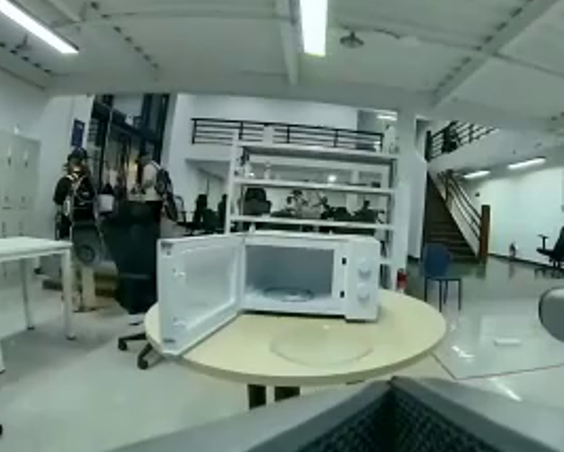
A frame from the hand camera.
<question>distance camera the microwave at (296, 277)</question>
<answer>123 centimetres.</answer>
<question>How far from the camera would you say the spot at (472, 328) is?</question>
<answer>280 centimetres.</answer>
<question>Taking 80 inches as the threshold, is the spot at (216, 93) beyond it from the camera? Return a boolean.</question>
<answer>True</answer>
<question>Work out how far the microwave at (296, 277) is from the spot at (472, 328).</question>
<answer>260 centimetres.</answer>
